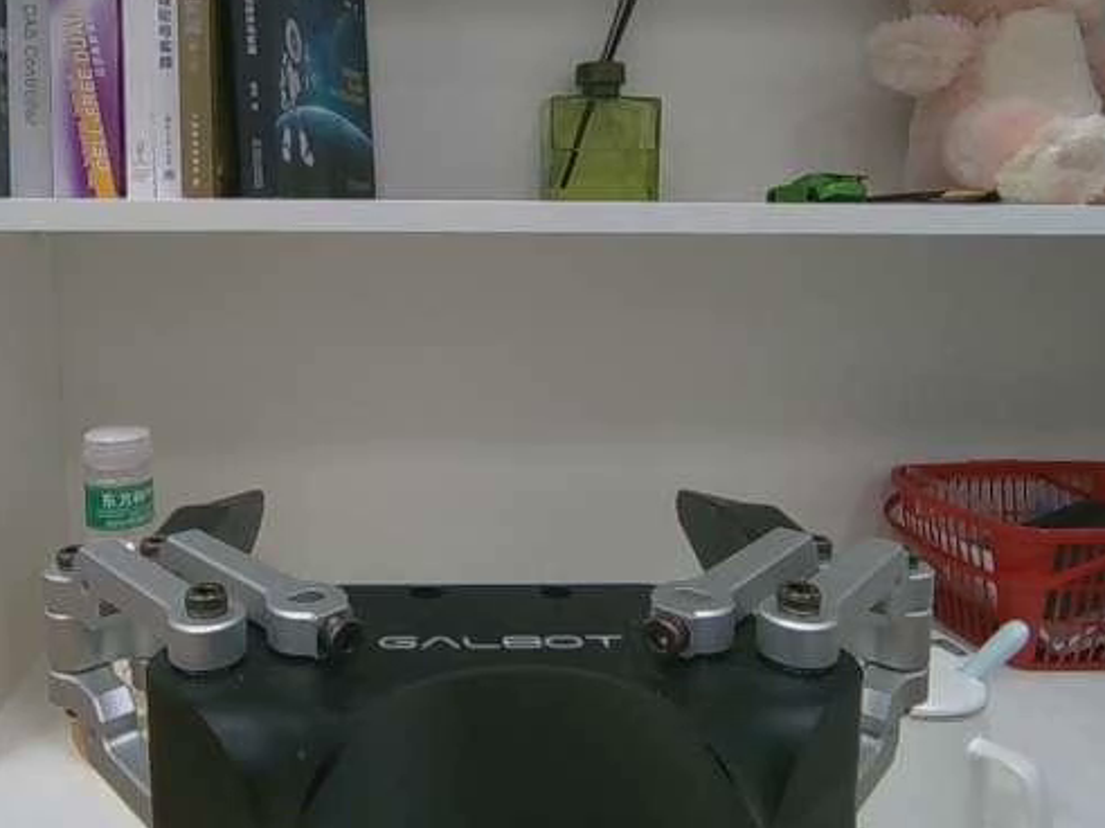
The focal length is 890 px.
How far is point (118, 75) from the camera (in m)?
0.551
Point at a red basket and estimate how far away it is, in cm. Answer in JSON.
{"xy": [1070, 583], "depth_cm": 63.4}
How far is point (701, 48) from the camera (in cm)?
75.5
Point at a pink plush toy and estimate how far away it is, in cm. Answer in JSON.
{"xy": [1004, 66], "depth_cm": 66.5}
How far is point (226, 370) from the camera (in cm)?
74.8
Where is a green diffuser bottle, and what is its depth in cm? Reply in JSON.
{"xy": [599, 133], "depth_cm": 71.9}
